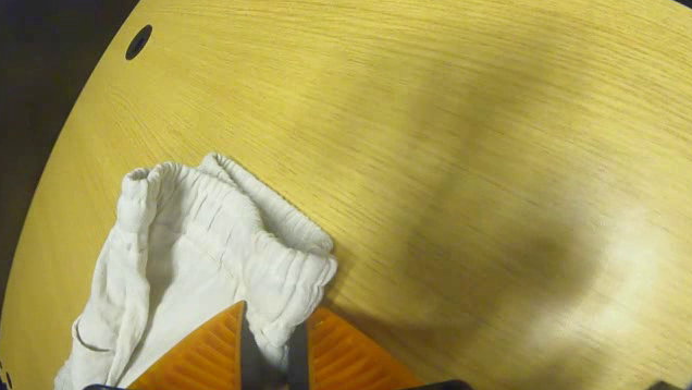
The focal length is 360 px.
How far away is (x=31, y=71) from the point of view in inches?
11.89

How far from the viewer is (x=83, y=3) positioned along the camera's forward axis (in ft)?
1.023

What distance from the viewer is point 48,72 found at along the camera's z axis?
0.328 metres

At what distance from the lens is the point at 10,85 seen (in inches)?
11.19

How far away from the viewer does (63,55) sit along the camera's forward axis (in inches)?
13.14

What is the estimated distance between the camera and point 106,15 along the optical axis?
353 mm

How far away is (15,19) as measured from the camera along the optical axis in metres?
0.236

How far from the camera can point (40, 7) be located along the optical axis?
10.19 inches

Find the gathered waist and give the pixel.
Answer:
(225, 234)
